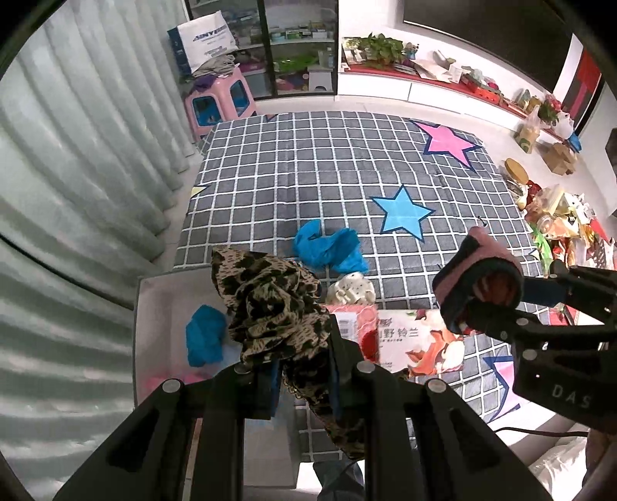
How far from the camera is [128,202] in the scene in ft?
2.574

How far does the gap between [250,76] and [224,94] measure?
466 mm

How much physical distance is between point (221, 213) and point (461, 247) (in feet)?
1.361

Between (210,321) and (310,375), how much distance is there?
9.70 inches

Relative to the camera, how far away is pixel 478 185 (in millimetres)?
447

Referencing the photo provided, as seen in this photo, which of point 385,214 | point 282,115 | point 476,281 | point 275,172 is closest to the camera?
point 476,281

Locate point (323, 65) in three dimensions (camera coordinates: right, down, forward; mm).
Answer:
(149, -1396, 1240)

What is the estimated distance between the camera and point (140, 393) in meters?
0.227

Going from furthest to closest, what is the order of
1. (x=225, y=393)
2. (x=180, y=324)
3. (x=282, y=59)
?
(x=282, y=59)
(x=180, y=324)
(x=225, y=393)

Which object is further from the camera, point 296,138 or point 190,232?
point 296,138

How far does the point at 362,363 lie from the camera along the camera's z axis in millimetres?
80

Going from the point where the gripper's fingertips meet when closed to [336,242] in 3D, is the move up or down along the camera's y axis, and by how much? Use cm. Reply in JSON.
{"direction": "up", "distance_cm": 6.7}

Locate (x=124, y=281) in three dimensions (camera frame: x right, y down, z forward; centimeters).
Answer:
(-72.6, 7.4, 76.6)

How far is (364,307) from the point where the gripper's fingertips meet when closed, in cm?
9.7

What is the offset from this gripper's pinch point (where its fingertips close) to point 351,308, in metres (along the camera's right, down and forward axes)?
(0.045, 0.006, 0.079)

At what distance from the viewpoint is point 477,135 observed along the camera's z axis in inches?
51.21

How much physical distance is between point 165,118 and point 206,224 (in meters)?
1.043

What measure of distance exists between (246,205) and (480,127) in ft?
7.009

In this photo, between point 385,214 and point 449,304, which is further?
point 385,214

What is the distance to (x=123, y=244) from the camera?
2.381 ft

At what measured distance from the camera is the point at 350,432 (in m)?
0.089

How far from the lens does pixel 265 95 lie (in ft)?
4.733

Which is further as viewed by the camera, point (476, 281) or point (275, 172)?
point (275, 172)

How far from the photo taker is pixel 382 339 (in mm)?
275

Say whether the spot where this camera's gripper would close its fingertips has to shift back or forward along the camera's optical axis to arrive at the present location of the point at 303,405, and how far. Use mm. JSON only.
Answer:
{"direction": "forward", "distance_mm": 168}

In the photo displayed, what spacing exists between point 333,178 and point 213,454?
0.478 meters

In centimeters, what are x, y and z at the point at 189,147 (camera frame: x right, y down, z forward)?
(-72.6, -74.2, 127.6)
